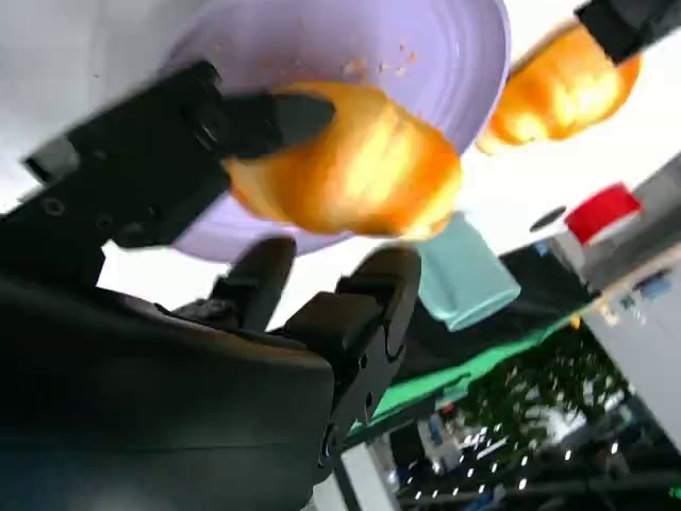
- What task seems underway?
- handling bread with a gripper
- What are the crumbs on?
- the purple plate
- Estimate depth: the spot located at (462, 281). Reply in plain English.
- That's 0.387 m.
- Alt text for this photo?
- Robot gripper by bread and a purple plate
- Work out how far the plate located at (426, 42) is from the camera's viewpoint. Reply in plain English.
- 0.194 m from the camera.
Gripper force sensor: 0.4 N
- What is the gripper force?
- 0.4 N
